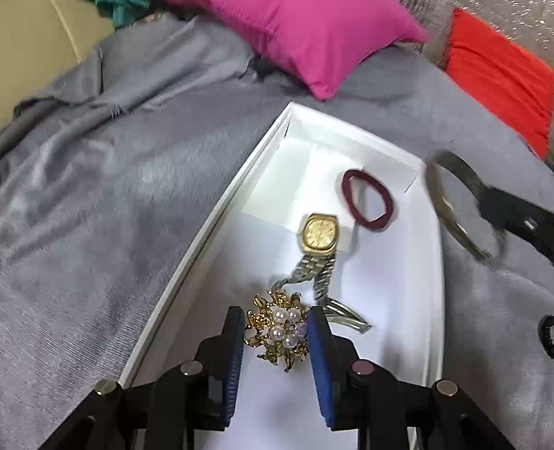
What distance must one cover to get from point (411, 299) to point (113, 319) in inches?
7.45

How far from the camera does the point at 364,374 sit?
73mm

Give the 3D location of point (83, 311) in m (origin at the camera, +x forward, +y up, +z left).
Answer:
(0.143, -0.053, 0.123)

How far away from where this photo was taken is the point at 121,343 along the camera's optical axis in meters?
0.14

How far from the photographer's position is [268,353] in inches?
4.65

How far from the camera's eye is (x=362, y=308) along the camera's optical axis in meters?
0.17

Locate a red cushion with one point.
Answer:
(503, 74)

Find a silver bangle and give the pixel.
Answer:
(441,208)

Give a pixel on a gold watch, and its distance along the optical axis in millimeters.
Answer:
(319, 231), 179 millimeters

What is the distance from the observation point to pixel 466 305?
190 mm

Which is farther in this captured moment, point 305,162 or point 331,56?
point 331,56

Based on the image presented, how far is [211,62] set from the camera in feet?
1.21

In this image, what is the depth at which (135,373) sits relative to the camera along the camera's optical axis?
0.299 feet

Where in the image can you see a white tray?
(199, 245)

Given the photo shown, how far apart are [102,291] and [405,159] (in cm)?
25.6

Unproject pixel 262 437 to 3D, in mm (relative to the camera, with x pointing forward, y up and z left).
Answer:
(109, -103, 7)

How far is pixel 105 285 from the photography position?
0.16 metres

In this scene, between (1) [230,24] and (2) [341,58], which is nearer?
(2) [341,58]

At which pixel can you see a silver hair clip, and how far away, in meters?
[347,316], 0.156 meters

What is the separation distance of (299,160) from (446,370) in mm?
199

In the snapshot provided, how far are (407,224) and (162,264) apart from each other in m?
0.19

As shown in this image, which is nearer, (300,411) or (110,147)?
(300,411)

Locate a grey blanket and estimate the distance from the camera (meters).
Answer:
(88, 203), 0.192 meters
